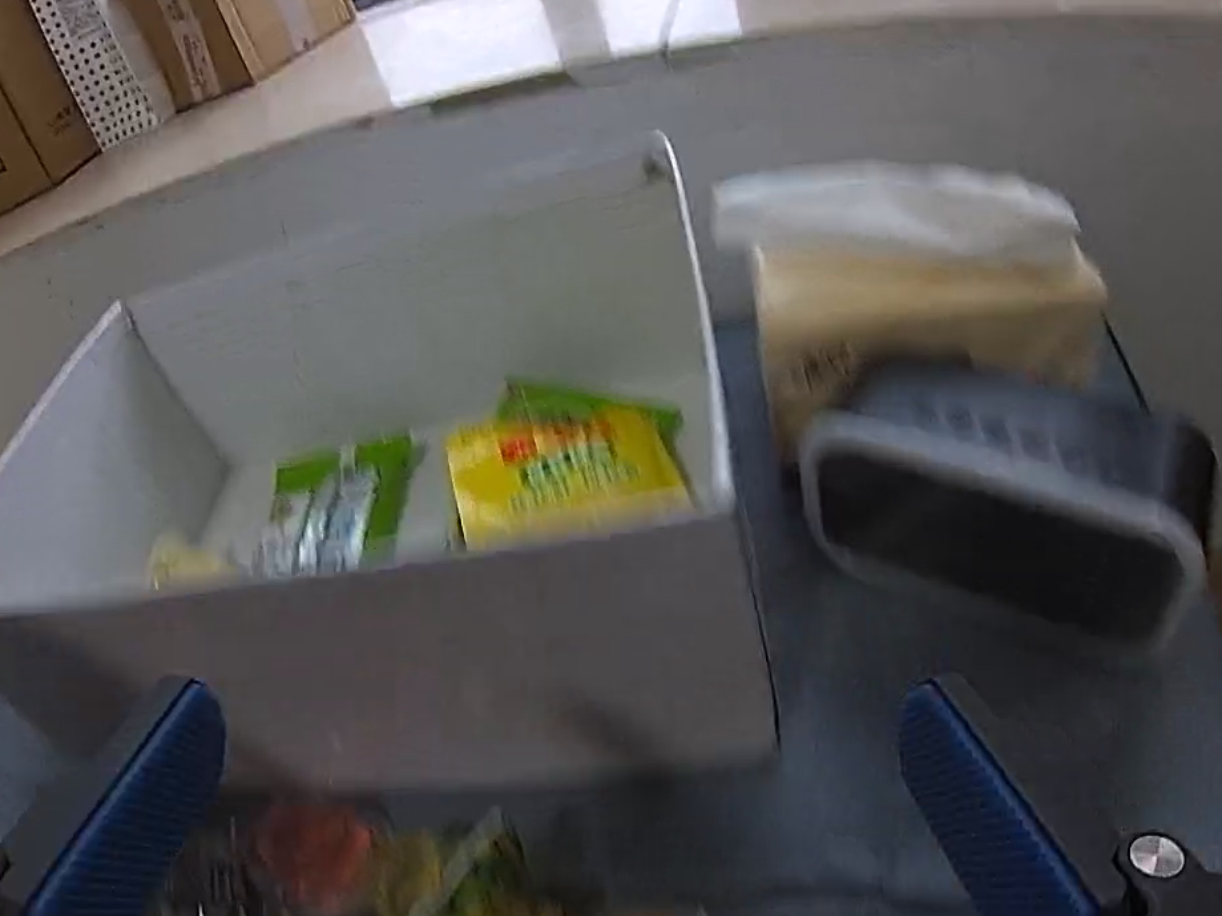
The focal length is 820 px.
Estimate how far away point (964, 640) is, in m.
0.243
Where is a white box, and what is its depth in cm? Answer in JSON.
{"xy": [608, 654], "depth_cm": 19.9}
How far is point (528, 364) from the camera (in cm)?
38.4
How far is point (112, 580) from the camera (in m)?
0.342
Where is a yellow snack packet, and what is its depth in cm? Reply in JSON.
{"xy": [519, 473], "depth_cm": 30.7}
